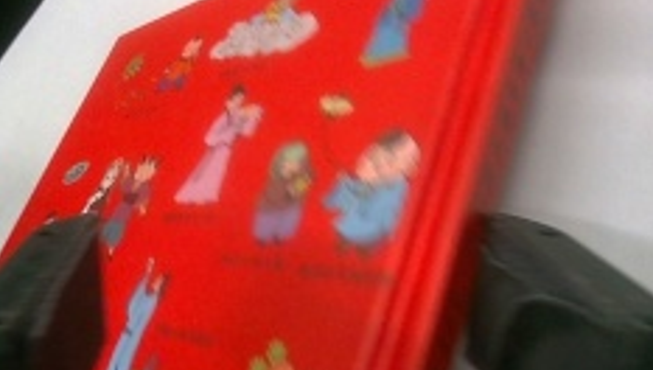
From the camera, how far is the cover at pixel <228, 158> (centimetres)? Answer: 14.0
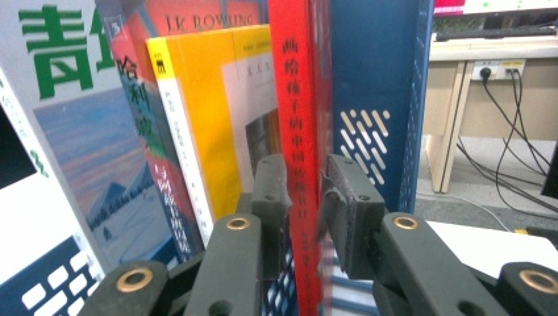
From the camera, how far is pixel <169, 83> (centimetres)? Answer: 15.5
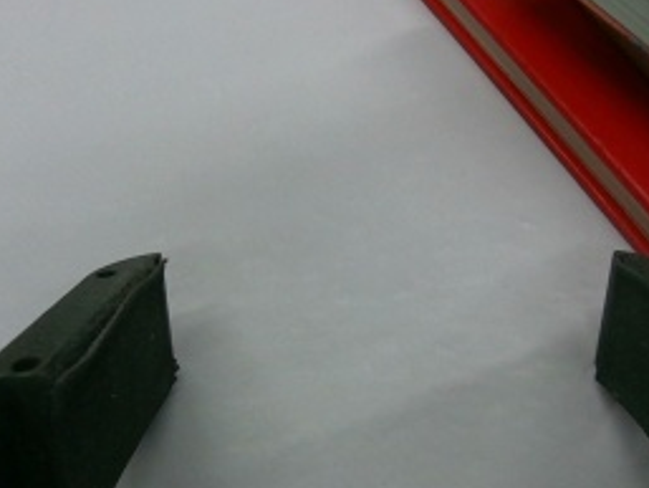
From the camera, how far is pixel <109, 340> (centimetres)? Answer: 7.0
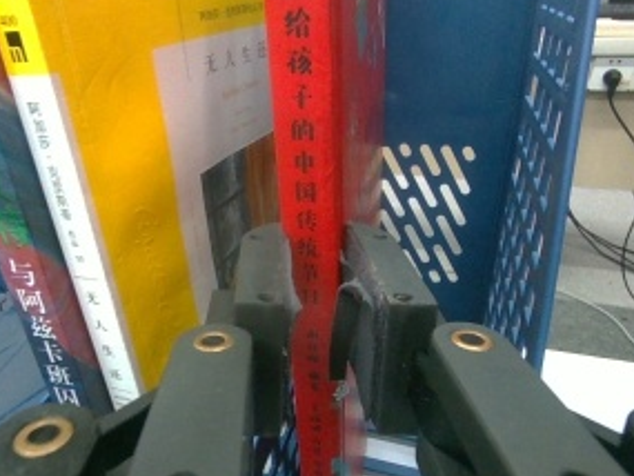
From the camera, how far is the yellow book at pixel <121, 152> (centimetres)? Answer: 13.7
